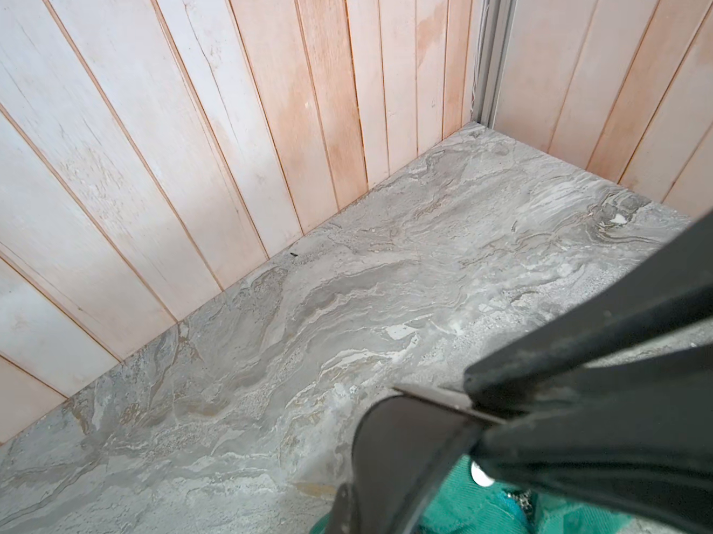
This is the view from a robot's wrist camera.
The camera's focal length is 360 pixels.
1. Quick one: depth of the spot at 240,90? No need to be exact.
Its depth is about 40 cm.
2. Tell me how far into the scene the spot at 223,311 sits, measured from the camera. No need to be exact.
Around 47 cm.
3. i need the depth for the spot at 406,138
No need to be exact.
Depth: 59 cm.
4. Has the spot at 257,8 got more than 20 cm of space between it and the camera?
Yes
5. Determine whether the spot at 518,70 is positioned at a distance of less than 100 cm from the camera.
Yes
